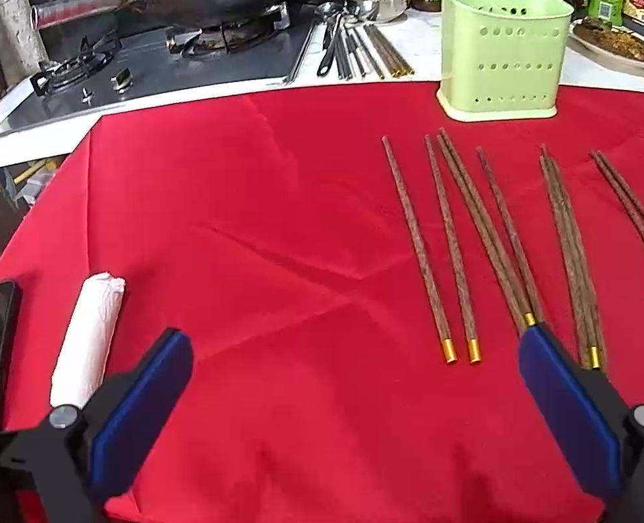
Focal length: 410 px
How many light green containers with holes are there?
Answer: Just one
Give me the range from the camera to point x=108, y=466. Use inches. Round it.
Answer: Roughly 3 inches
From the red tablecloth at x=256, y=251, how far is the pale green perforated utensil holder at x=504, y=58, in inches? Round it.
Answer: Roughly 12 inches
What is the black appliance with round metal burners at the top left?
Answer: A gas stove
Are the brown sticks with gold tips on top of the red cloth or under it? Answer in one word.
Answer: On
